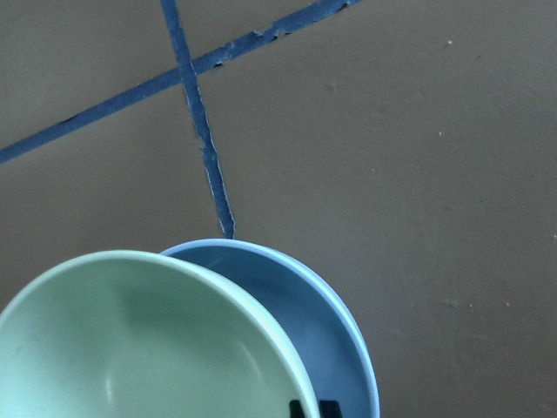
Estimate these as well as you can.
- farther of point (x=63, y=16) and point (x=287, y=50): Point (x=63, y=16).
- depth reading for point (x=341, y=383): 0.213 m.
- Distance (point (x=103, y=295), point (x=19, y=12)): 0.235 m.
